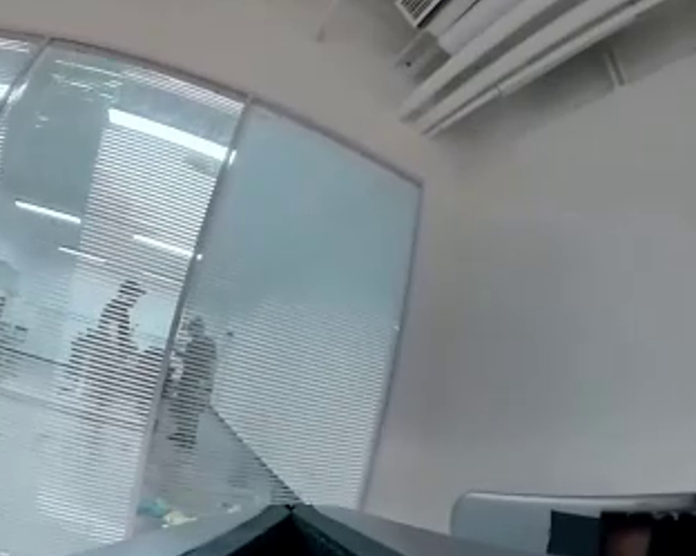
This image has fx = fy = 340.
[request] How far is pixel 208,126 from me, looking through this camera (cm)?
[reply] 151.0 cm.
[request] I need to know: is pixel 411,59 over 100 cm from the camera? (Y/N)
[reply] Y.
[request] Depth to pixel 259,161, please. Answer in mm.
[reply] 1606 mm.
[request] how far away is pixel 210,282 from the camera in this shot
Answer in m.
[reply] 1.362 m.
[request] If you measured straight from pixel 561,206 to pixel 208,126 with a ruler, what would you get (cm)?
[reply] 172.4 cm.
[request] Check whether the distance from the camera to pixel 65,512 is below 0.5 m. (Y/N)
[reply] N.
